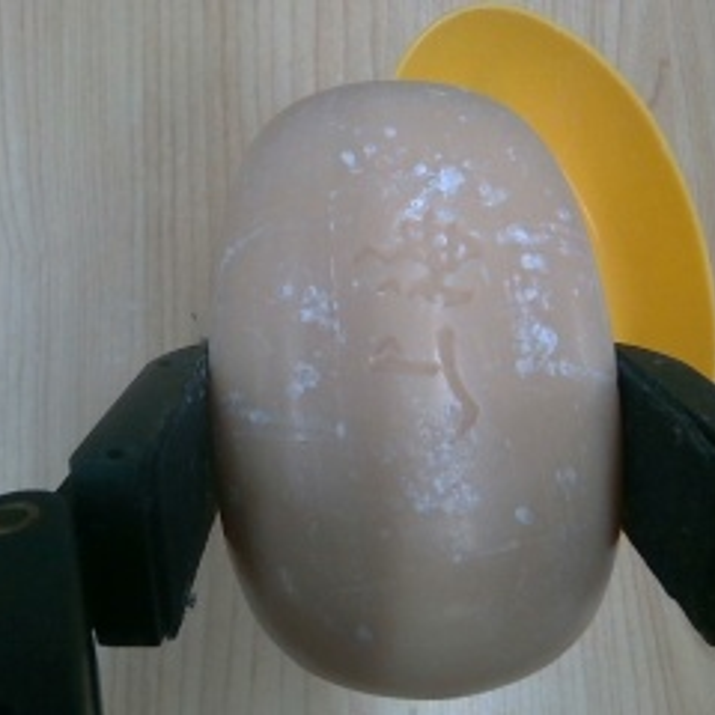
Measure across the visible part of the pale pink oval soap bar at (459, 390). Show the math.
Physical size ≈ 5.0 cm
Edge pixels: (213, 390), (615, 390)
Size in the image = 615 - 213 = 402 px
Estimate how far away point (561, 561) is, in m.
0.08
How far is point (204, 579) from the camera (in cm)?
18.7
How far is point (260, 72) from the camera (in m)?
0.21
